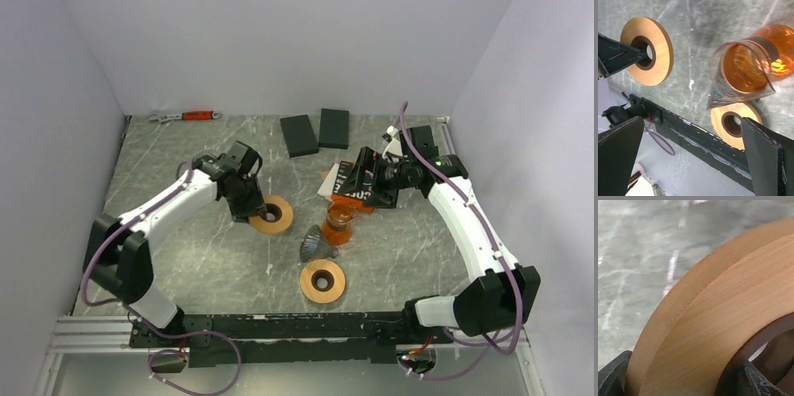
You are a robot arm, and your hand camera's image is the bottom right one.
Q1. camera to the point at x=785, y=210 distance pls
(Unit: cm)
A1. The camera is 24.9 centimeters from the point at x=785, y=210.

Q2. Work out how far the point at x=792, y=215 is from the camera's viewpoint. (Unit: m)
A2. Approximately 0.253 meters.

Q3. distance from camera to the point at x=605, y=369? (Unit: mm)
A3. I'd estimate 119 millimeters.

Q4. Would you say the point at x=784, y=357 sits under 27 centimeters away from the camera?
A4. Yes.

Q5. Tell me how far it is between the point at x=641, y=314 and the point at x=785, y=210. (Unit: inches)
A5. About 5.0 inches apart.

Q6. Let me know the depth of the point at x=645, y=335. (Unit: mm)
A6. Close to 107 millimeters.

